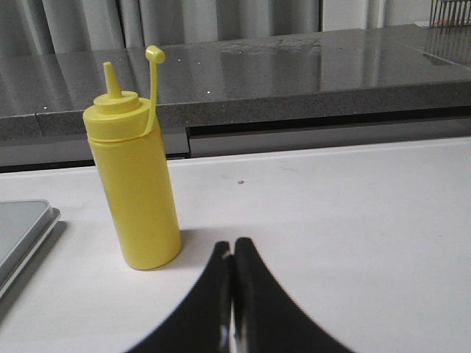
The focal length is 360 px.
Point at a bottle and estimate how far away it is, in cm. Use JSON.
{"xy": [135, 187], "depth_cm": 32.5}
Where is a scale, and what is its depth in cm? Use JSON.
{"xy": [26, 228], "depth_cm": 39.3}
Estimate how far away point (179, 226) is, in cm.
43.6
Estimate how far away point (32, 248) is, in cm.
38.5
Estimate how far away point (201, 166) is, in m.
0.568
